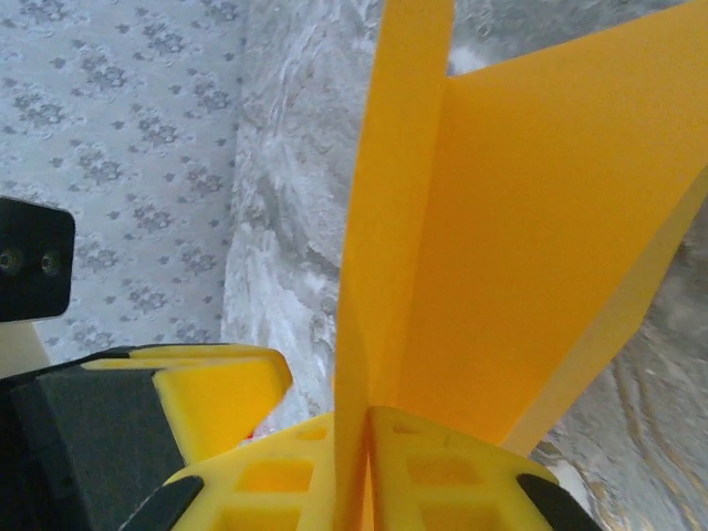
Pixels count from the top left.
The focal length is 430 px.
Give me the depth of the paper at pixel (x=531, y=221). A rough figure will do. Say it as you would aloud.
one hundred thirty-seven millimetres

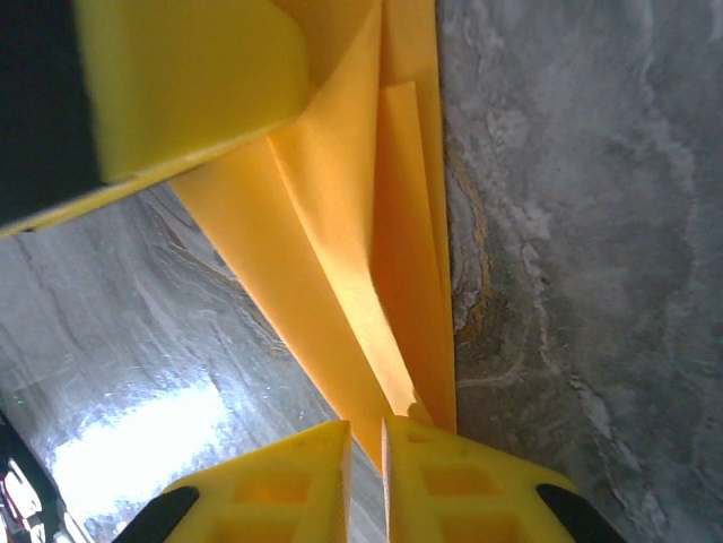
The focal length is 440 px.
Give me the depth of the narrow creased layers at pixel (x=350, y=260). A rough figure will do. Say it as you would aloud.
eighty-six millimetres

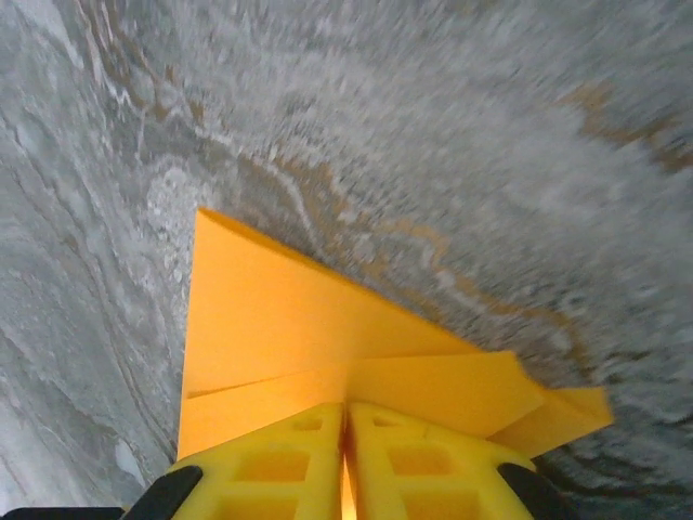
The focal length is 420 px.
Give me the depth of the paper plane at pixel (x=282, y=325). A rough figure will do. Say it as you would aloud.
ninety-seven millimetres

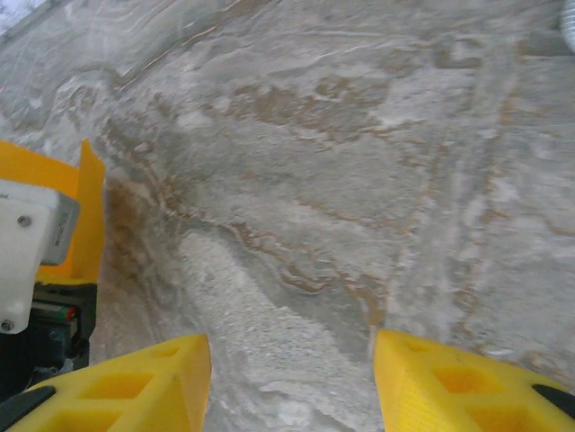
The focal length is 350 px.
Give me the depth of the grey marbled tabletop at pixel (x=359, y=135). A rough figure will do. Say it as you would aloud.
two hundred eighteen millimetres

